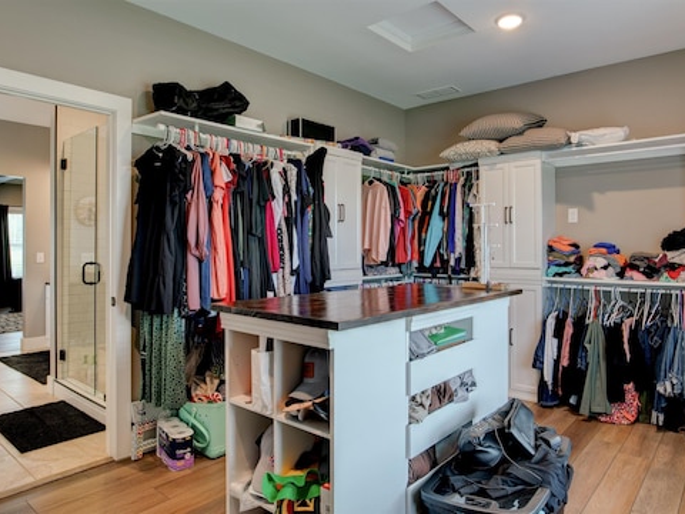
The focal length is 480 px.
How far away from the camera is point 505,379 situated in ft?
8.76

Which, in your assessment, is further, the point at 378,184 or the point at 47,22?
the point at 378,184

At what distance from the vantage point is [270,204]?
314 cm

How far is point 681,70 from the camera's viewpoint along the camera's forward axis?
11.6 ft

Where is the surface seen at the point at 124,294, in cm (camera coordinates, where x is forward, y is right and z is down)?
(284, -127, 22)

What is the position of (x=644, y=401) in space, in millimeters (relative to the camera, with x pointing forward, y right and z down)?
(3387, 2192, 1052)

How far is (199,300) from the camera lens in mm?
2808

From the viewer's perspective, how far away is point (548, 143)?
144 inches

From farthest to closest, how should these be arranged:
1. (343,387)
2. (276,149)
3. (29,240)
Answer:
(29,240)
(276,149)
(343,387)

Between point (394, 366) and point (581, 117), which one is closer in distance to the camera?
point (394, 366)

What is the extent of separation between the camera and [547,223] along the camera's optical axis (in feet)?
13.0

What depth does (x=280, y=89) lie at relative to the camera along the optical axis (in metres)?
3.86

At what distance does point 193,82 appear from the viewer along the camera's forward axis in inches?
128

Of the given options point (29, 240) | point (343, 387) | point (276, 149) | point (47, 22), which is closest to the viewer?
point (343, 387)

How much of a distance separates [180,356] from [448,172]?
293 cm

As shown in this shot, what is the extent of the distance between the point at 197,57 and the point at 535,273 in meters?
3.02

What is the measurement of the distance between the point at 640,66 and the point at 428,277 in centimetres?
248

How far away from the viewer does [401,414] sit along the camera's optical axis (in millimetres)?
1870

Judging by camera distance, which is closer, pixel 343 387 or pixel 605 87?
pixel 343 387

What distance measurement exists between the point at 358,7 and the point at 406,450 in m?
2.56

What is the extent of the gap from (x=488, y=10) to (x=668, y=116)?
5.83ft

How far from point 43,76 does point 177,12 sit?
0.92 m

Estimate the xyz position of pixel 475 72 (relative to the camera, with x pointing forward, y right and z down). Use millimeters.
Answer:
(4024, 1138, -1572)
